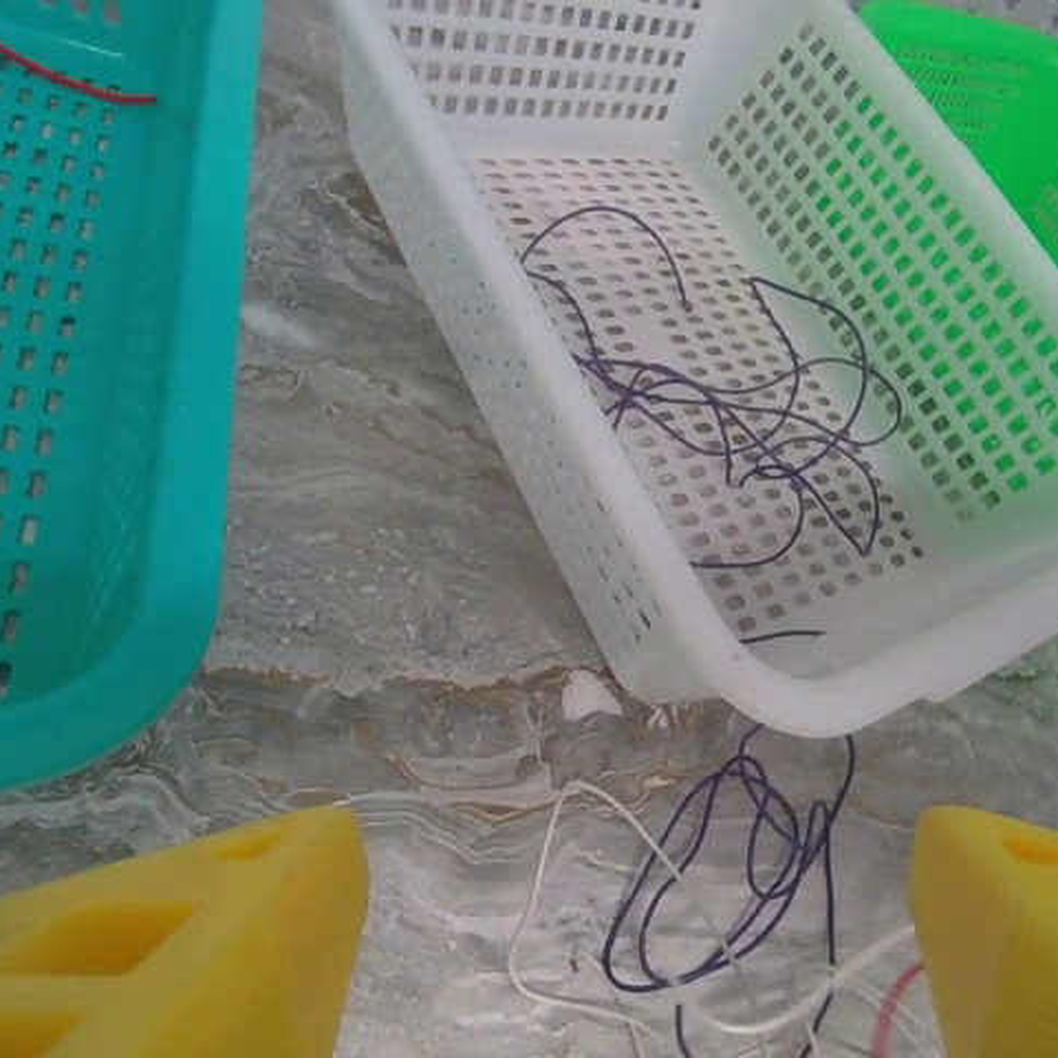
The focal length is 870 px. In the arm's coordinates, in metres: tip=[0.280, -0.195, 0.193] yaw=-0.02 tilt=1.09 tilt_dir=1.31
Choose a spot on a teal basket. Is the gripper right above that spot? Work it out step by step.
Teal basket: pixel (78, 219)
Spot straight below the gripper: (357, 1005)
Error right in the image ≈ -0.143 m
Error up in the image ≈ 0.236 m
Image right, in the arm's axes = (cos(yaw), sin(yaw)) = (cos(-0.02), sin(-0.02)) = (1.000, -0.020)
Image up, in the arm's axes = (-sin(yaw), cos(yaw)) = (0.020, 1.000)
Move = error right · image right + error up · image up = -0.143 · (1.000, -0.020) + 0.236 · (0.020, 1.000) = (-0.138, 0.239) m
Target = tip + move = (0.280, -0.195) + (-0.138, 0.239) = (0.142, 0.044) m
Distance to move = √((-0.138)² + 0.239²) = 0.276 m
Lined up (within 0.02 m)? 0.276 ≥ 0.02, so no
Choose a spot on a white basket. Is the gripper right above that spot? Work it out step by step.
White basket: pixel (759, 131)
Spot straight below the gripper: (357, 1005)
Error right in the image ≈ 0.122 m
Error up in the image ≈ 0.400 m
Image right, in the arm's axes = (cos(yaw), sin(yaw)) = (cos(-0.02), sin(-0.02)) = (1.000, -0.020)
Image up, in the arm's axes = (-sin(yaw), cos(yaw)) = (0.020, 1.000)
Move = error right · image right + error up · image up = 0.122 · (1.000, -0.020) + 0.400 · (0.020, 1.000) = (0.130, 0.398) m
Target = tip + move = (0.280, -0.195) + (0.130, 0.398) = (0.410, 0.203) m
Distance to move = √(0.130² + 0.398²) = 0.419 m
Lined up (within 0.02 m)? 0.419 ≥ 0.02, so no
